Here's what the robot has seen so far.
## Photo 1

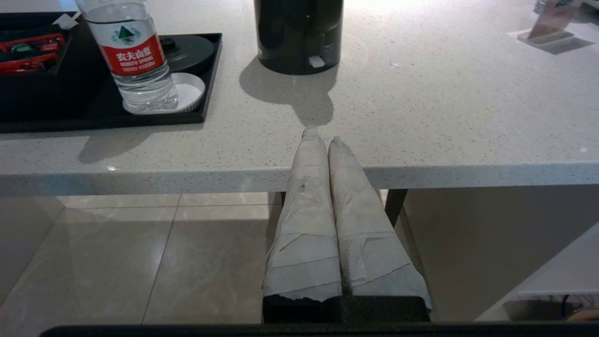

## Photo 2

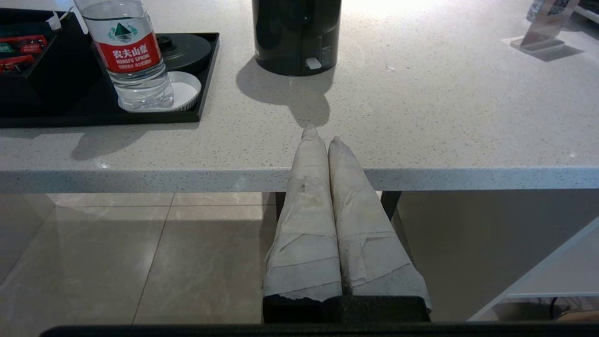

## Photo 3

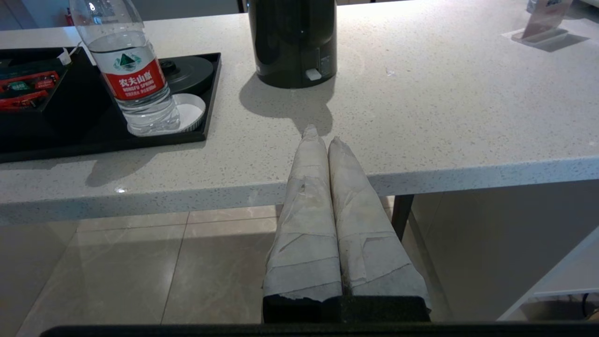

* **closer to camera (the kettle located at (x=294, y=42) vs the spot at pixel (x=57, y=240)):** the kettle located at (x=294, y=42)
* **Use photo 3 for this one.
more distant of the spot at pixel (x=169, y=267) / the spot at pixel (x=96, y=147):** the spot at pixel (x=169, y=267)
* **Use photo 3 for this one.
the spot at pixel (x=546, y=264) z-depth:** 55.6 centimetres
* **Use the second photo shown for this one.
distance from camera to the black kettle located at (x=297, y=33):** 38.5 centimetres
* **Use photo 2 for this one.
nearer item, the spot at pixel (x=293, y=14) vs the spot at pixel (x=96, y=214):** the spot at pixel (x=293, y=14)
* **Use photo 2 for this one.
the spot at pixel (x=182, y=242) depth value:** 120.8 centimetres
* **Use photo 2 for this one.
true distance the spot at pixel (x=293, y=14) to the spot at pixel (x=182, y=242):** 107.7 centimetres
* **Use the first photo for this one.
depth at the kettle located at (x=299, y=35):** 38.6 centimetres
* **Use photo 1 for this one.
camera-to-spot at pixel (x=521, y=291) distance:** 64.2 centimetres
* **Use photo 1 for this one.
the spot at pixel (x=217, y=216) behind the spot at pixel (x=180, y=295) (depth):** 21.7 centimetres
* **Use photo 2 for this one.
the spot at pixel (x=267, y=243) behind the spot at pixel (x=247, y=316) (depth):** 18.3 centimetres
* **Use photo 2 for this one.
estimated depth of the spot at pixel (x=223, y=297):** 106.8 centimetres
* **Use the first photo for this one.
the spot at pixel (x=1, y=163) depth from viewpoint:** 31.2 centimetres
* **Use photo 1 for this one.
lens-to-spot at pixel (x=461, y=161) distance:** 29.5 centimetres
